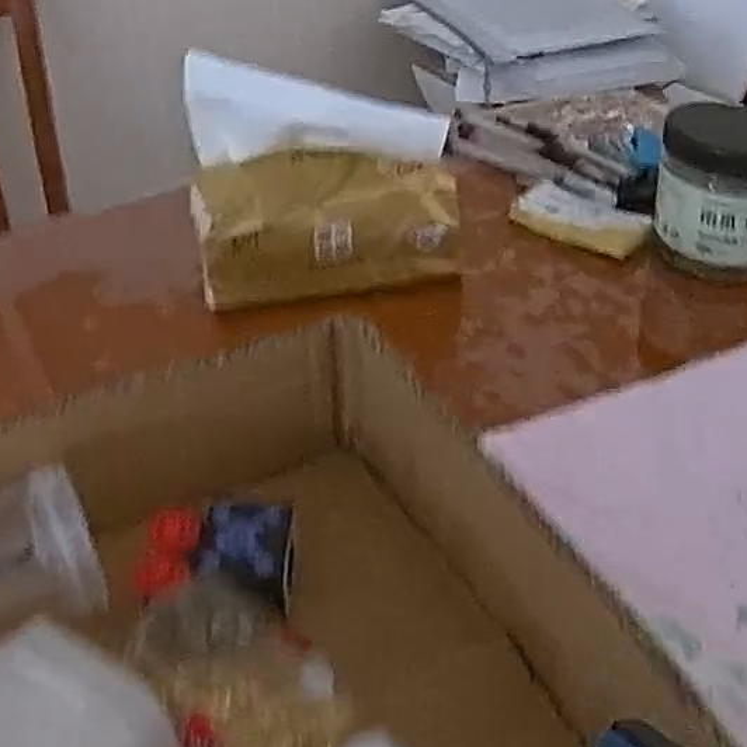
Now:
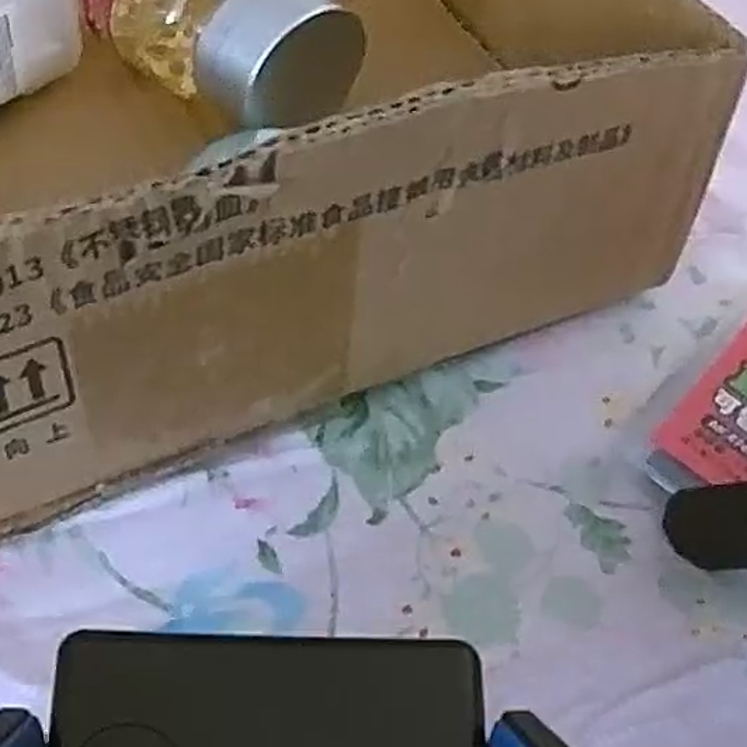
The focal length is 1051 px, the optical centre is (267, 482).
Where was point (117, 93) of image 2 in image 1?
out of view
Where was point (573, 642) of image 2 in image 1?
out of view
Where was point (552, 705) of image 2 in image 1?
out of view
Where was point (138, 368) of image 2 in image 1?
out of view
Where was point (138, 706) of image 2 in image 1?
out of view
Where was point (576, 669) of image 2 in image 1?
out of view
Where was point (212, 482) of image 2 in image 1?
out of view
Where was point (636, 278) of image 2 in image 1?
out of view
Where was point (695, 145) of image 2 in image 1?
out of view
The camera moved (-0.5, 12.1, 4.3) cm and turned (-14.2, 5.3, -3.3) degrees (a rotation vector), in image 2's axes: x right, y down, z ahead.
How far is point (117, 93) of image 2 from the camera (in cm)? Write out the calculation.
In image 1: out of view, so can't triangulate
Estimated depth ≈ 26.4 cm
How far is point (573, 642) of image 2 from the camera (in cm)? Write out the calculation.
In image 1: out of view, so can't triangulate
Estimated depth ≈ 20.0 cm
